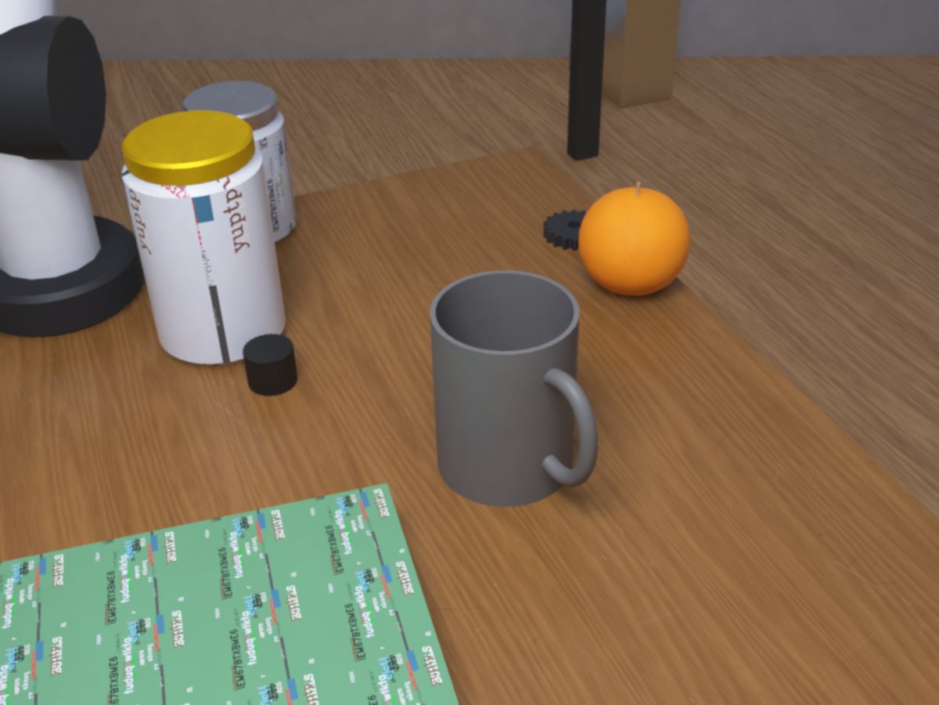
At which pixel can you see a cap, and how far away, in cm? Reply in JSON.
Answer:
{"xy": [270, 364], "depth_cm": 72.0}

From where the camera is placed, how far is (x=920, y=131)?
3.03 meters

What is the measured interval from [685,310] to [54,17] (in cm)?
46.8

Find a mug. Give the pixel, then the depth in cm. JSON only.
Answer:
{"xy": [509, 392], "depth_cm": 59.8}

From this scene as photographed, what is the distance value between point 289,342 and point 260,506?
128mm

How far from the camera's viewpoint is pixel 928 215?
2.67m

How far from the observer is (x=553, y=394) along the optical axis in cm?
61.0

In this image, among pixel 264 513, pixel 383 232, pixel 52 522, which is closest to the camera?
pixel 264 513

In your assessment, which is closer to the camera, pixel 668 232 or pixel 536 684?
pixel 536 684

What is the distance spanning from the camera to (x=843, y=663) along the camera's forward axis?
554 millimetres

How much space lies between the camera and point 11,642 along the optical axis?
53.4 cm

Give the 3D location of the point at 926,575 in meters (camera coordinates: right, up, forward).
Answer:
(0.244, -0.119, 0.599)

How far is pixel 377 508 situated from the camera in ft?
1.97

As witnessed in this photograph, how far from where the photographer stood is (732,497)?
0.65 m

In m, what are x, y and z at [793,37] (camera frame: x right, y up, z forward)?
(0.995, 0.964, 3.444)

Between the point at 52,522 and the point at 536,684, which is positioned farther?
the point at 52,522

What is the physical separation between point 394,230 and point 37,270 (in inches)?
10.73

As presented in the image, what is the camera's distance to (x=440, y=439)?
2.128 feet

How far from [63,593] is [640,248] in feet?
1.41
